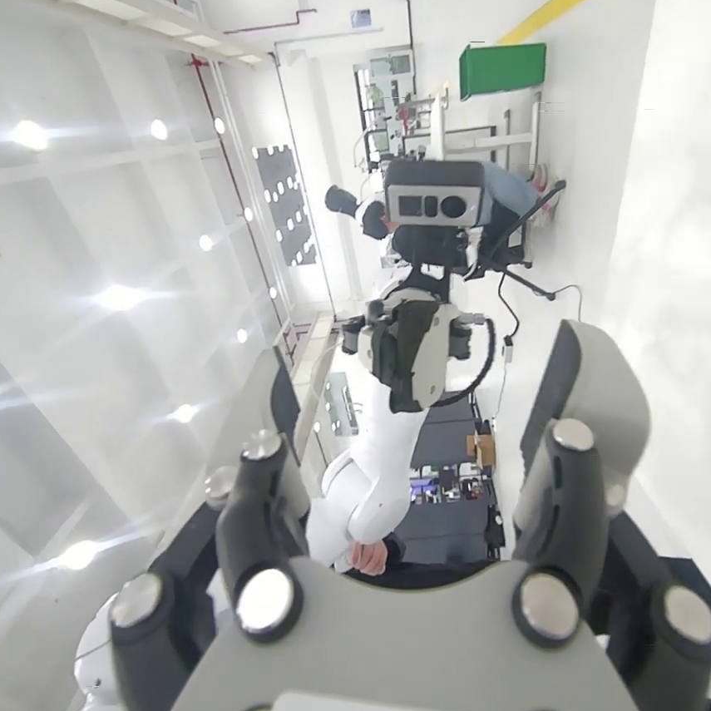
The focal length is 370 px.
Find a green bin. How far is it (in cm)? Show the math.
Pixel: (487, 67)
Edge pixels: (459, 73), (545, 69)
Size in the image = √((545 - 459)² + (73 - 69)²) = 86 px
True size ≈ 49.8 cm
Distance = focal length · true size / size in the image = 370 · 49.8 / 86 = 214.3 cm
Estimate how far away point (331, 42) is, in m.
5.80
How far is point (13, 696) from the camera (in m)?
3.18
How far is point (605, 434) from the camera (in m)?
0.08
